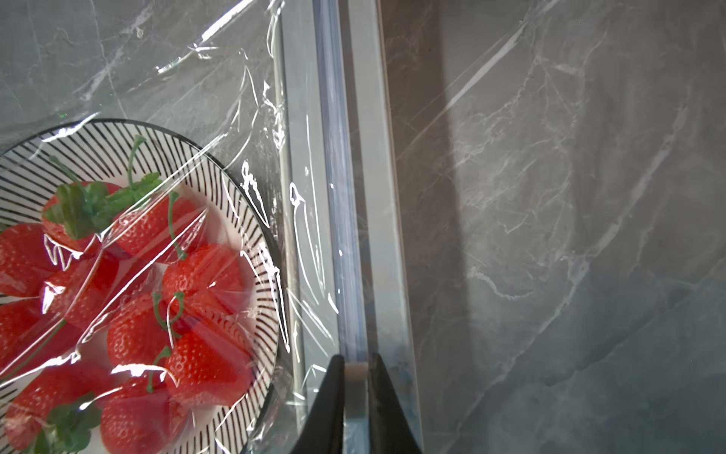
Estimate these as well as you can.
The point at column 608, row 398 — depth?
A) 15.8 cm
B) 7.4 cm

A

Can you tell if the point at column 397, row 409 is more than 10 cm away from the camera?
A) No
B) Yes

A

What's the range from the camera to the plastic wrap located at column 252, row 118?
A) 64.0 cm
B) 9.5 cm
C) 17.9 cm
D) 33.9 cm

C

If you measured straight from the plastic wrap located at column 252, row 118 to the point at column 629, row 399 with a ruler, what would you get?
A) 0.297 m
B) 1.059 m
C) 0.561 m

A

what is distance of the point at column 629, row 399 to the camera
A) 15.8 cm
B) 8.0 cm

A

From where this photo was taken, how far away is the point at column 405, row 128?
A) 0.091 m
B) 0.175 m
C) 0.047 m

B

